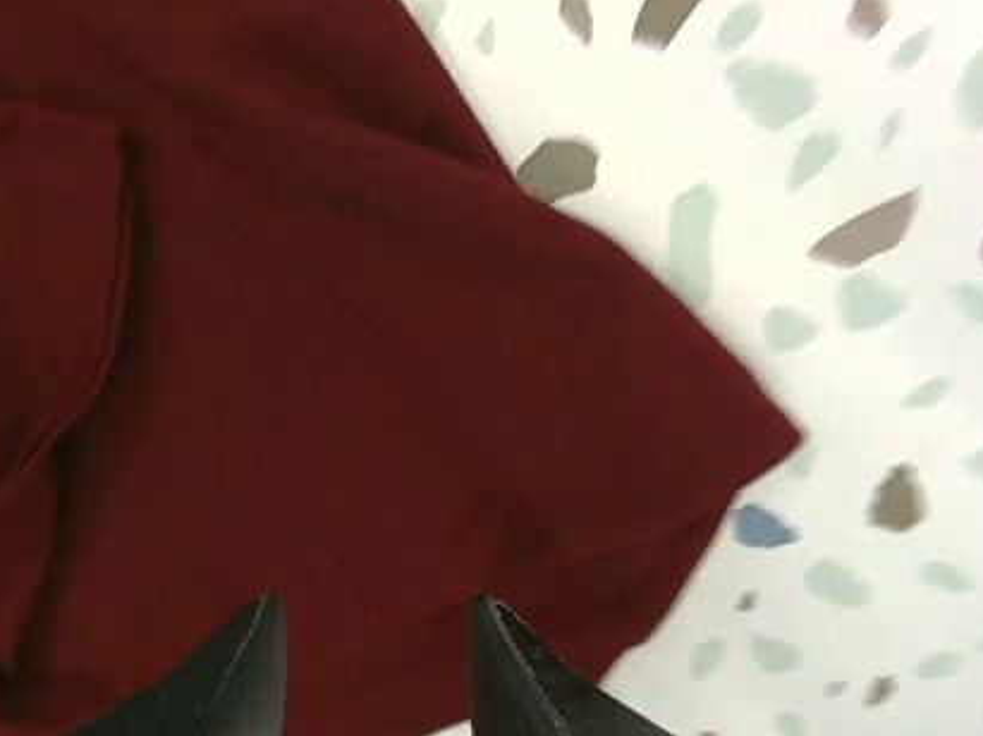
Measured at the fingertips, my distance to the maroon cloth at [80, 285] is 4.5 in.
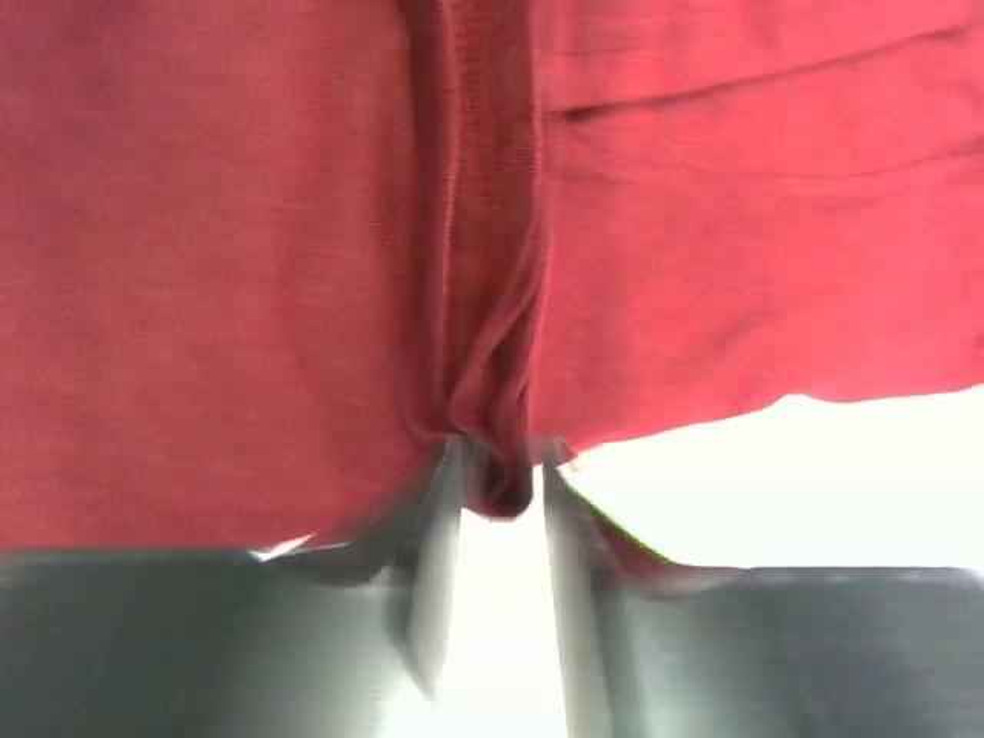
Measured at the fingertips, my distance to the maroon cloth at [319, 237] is 2.7 in.
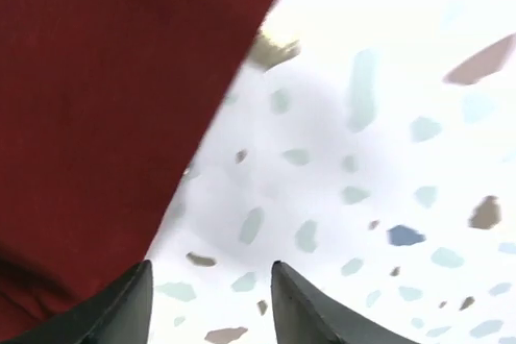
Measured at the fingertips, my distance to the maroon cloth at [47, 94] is 3.2 in.
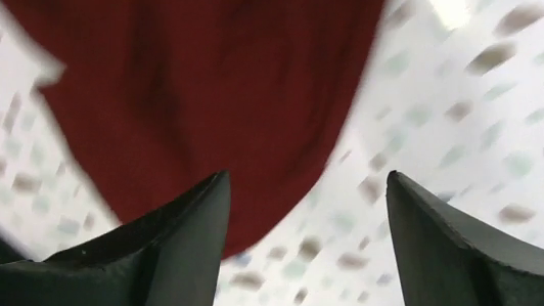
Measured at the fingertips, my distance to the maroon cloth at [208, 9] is 4.5 in.
